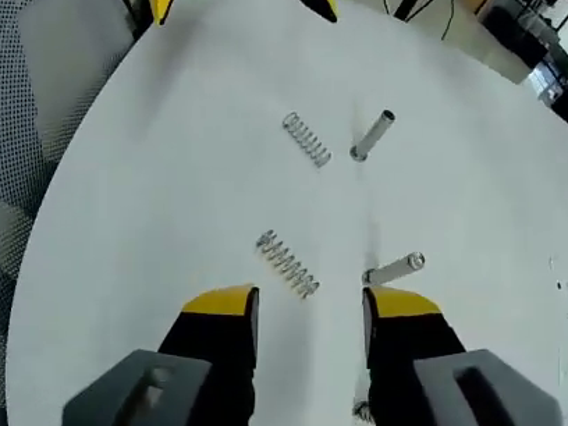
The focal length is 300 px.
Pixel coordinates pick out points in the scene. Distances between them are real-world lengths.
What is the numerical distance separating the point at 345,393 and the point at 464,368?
0.145 metres

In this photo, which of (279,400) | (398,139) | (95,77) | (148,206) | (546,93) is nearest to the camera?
(279,400)

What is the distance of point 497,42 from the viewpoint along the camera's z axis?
112.17 inches

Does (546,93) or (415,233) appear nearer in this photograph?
(415,233)

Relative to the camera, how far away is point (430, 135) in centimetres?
32.4

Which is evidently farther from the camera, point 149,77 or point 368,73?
point 368,73

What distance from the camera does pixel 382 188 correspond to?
261 millimetres

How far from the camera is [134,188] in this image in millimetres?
194

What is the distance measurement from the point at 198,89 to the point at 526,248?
0.440m

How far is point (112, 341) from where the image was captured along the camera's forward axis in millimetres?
148

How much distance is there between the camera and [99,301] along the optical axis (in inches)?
6.12

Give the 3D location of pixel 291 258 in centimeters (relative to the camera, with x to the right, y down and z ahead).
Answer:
(0.5, 3.2, 20.7)

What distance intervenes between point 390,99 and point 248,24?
207 millimetres

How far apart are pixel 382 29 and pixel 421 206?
0.357 meters

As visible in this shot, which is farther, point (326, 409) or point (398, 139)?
point (398, 139)

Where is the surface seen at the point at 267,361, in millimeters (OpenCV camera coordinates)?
(-11, 95, 172)

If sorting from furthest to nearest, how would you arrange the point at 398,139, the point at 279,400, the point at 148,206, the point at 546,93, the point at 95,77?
the point at 546,93 > the point at 398,139 > the point at 95,77 > the point at 148,206 > the point at 279,400

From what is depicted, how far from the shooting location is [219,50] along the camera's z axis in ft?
0.922

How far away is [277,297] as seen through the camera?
0.632 feet

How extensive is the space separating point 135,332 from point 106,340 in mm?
21

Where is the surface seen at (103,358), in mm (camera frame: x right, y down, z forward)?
(-110, 94, 141)

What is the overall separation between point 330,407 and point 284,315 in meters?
0.074

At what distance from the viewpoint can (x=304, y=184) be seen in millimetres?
238
